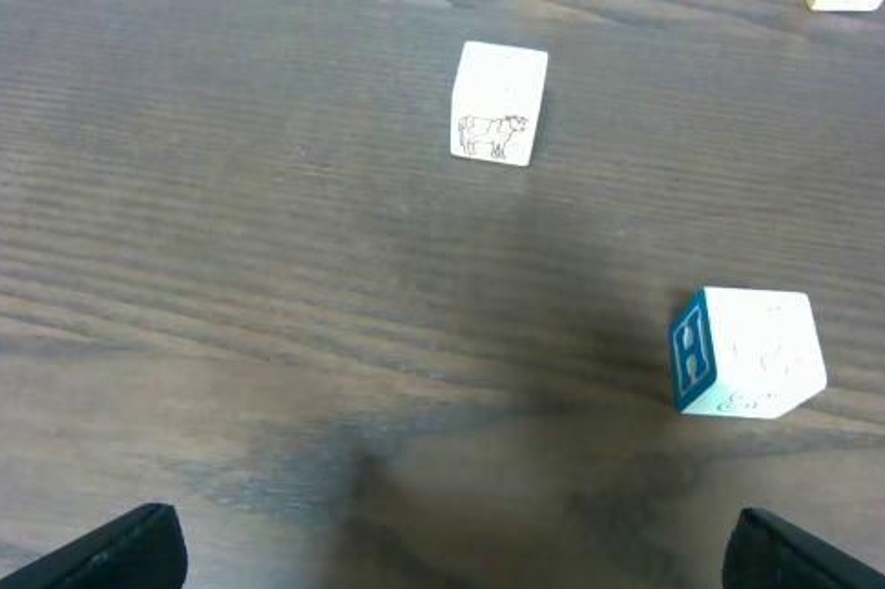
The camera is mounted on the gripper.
Sweeping a vertical line from the image's left edge toward its right, would it reach the cube near (743, 336) before the cow drawing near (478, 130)? -> no
Put a dot at the midpoint of the cube near (743, 336) and the cow drawing: is the cube near (743, 336) to the dot's left or right? -> right
